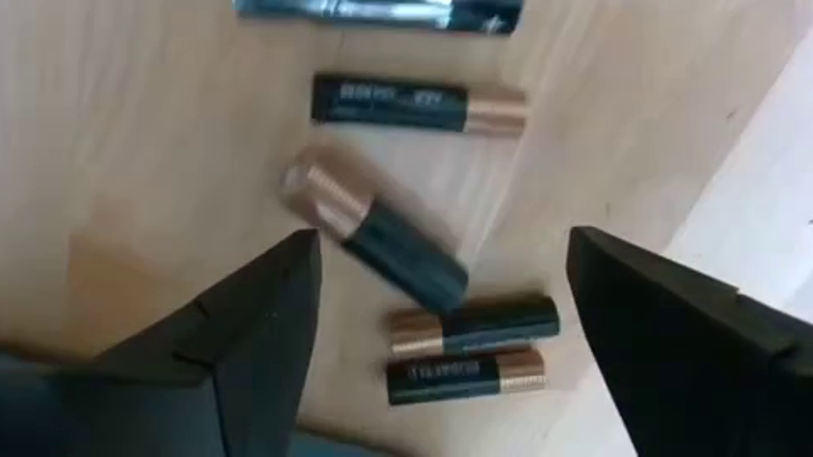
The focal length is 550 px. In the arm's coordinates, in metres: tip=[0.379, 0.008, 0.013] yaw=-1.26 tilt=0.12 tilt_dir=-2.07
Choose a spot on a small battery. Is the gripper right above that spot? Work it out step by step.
Small battery: pixel (507, 324)
Where the gripper would land: (433, 206)
Error right in the picture ≈ 0.019 m
Error up in the picture ≈ -0.035 m
Picture right, in the arm's axes = (cos(yaw), sin(yaw)) = (cos(-1.26), sin(-1.26)) = (0.306, -0.952)
Picture up, in the arm's axes = (-sin(yaw), cos(yaw)) = (0.952, 0.306)
Move = error right × picture right + error up × picture up = 0.019 × (0.306, -0.952) + (-0.035) × (0.952, 0.306) = (-0.028, -0.029) m
Target = tip + move = (0.379, 0.008) + (-0.028, -0.029) = (0.351, -0.021) m
Length of the move = √((-0.028)² + (-0.029)²) = 0.040 m
Lined up (within 0.02 m)? 0.040 ≥ 0.02, so no
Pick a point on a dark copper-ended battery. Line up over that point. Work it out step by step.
Dark copper-ended battery: pixel (329, 193)
Where the gripper would land: (433, 206)
Error right in the picture ≈ -0.023 m
Error up in the picture ≈ 0.007 m
Picture right, in the arm's axes = (cos(yaw), sin(yaw)) = (cos(-1.26), sin(-1.26)) = (0.306, -0.952)
Picture up, in the arm's axes = (-sin(yaw), cos(yaw)) = (0.952, 0.306)
Move = error right × picture right + error up × picture up = -0.023 × (0.306, -0.952) + 0.007 × (0.952, 0.306) = (0.000, 0.024) m
Target = tip + move = (0.379, 0.008) + (0.000, 0.024) = (0.379, 0.032) m
Length of the move = √(0.000² + 0.024²) = 0.024 m
Lined up before the move (within 0.02 m)? 0.024 ≥ 0.02, so no
